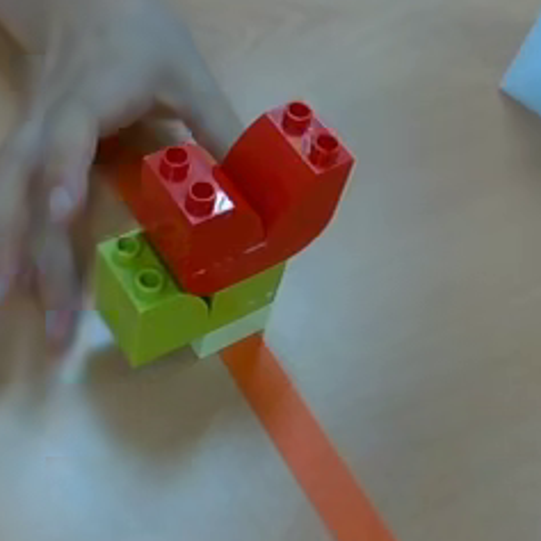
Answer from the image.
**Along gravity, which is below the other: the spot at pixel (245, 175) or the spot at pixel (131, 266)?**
The spot at pixel (131, 266).

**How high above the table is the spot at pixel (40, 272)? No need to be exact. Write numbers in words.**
Sixteen millimetres.

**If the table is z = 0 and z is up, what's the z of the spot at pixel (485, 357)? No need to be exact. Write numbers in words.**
Zero millimetres.

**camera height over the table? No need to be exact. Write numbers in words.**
Three hundred thirteen millimetres.

